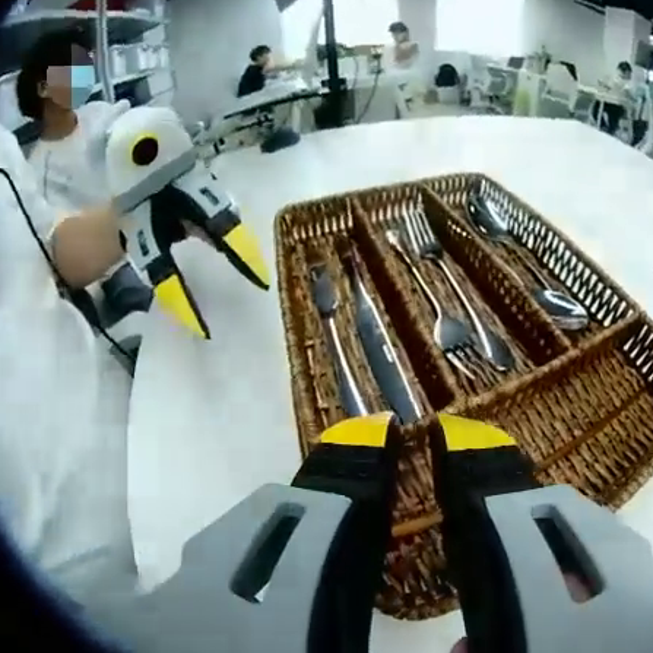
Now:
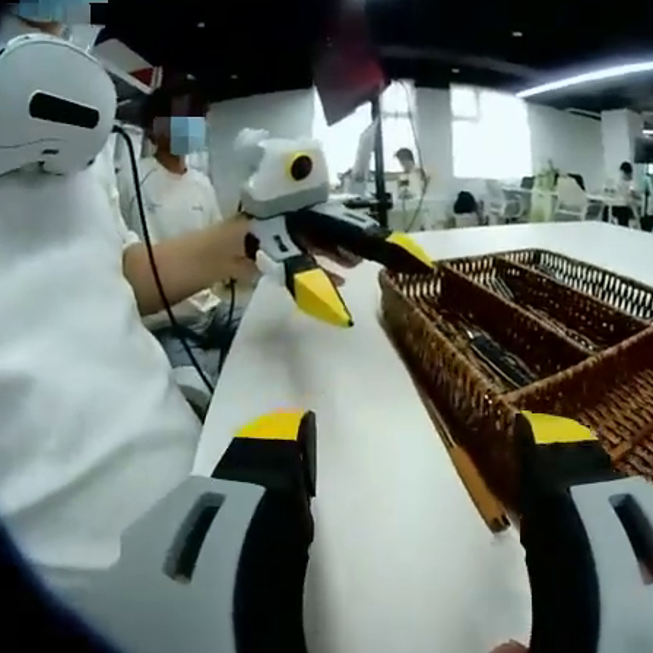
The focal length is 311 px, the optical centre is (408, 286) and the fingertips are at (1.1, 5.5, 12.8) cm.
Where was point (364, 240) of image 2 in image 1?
[211, 233]
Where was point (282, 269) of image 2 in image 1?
[147, 278]
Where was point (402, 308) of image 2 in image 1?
[292, 270]
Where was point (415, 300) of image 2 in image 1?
[321, 241]
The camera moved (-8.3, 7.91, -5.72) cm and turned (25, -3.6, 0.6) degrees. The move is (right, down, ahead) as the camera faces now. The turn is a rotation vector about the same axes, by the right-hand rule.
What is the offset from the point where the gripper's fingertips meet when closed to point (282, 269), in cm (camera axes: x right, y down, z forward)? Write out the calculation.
Same point in image 1: (147, 278)
Lens distortion: significant, but it mostly cancels in the depth
With the camera's turn undone = (147, 278) rotated by (-25, 3.6, -0.6) degrees = (158, 421)
Parallax in y = 421 − 269 = 152 px
Pixels from centre = 421 − 286 = 135 px
Depth = (focal length × move down − pixels from centre × move ahead) ÷ parallax = (311 × 7.91 − 135 × (-5.72)) ÷ 152 = (2460.01 − (-772.2)) ÷ 152 = 3232.21 ÷ 152 = 21.3 cm
Right of the camera ≈ -9.1 cm
Down from the camera ≈ -1.2 cm
From the fingertips = (right, down, depth) − fingertips = (-9.1, -1.2, 21.3) − (1.1, 5.5, 12.8) = (-10.2, -6.7, 8.5) cm
Between the fingers? no
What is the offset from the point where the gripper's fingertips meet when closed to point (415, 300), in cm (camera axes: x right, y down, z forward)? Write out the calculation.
Same point in image 1: (321, 241)
Lens distortion: small
With the camera's turn undone = (321, 241) rotated by (-25, 3.6, -0.6) degrees = (340, 380)
Parallax in y = 380 − 300 = 80 px
Pixels from centre = 380 − 286 = 94 px
Depth = (focal length × move down − pixels from centre × move ahead) ÷ parallax = (311 × 7.91 − 94 × (-5.72)) ÷ 80 = (2460.01 − (-537.68)) ÷ 80 = 2997.69 ÷ 80 = 37.5 cm
Right of the camera = (x − centre x) × depth ÷ focal length = (415 − 408) × 37.5 ÷ 311 = 0.8 cm
Down from the camera = (y − centre y) × depth ÷ focal length = (300 − 286) × 37.5 ÷ 311 = 1.7 cm
From the fingertips = (right, down, depth) − fingertips = (0.8, 1.7, 37.5) − (1.1, 5.5, 12.8) = (-0.3, -3.8, 24.7) cm
Between the fingers? no
